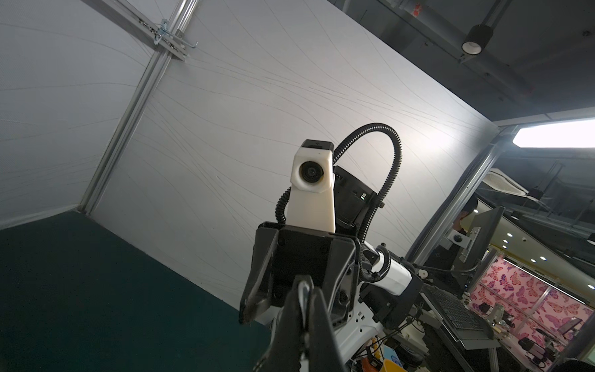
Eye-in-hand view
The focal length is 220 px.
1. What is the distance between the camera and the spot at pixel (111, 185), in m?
0.763 m
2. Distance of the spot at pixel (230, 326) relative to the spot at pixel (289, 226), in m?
0.612 m
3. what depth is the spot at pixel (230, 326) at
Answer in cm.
68.7 cm
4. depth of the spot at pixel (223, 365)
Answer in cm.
57.7 cm
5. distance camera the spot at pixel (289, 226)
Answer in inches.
8.8 in
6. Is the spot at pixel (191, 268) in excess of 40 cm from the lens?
Yes
